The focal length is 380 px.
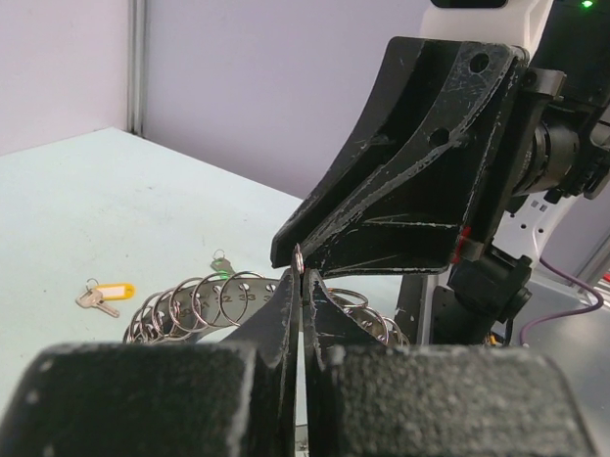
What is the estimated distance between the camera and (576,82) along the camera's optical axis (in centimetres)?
20.4

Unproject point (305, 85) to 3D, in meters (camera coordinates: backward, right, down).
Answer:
(-0.766, 0.000, -0.287)

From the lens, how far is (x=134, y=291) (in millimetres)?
467

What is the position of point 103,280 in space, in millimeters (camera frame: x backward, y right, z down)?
(-468, -248, 64)

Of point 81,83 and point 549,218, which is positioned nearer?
point 549,218

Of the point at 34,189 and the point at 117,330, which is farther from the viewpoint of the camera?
the point at 34,189

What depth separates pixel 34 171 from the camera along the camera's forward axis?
624mm

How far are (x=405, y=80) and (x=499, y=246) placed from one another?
0.35 meters

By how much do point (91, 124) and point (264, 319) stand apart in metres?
0.85

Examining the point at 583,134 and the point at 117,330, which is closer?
the point at 583,134

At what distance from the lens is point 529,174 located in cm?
20.3

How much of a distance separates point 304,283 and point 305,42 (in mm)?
711

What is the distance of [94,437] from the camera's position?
0.099 ft

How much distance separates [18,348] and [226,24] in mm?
666

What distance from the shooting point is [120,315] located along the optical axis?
43.0 cm

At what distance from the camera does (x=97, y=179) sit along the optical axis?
65.6 cm

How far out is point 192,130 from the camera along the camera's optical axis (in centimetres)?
88.7
